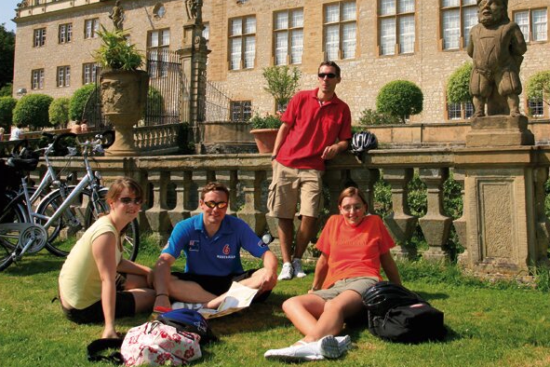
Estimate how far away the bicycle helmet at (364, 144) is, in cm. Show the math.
Edge pixels: (361, 130), (361, 158)
True size ≈ 24.5 cm
Apparent size = 158 - 130 = 28 px
Focal length ≈ 610 px
Depth = focal length × true size / apparent size = 610 × 24.5 / 28 = 533.8 cm
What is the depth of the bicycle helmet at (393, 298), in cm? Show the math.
Edge pixels: (368, 314), (421, 297)
True size ≈ 32.4 cm
Apparent size = √((421 - 368)² + (314 - 297)²) = 56 px
Depth = focal length × true size / apparent size = 610 × 32.4 / 56 = 352.9 cm
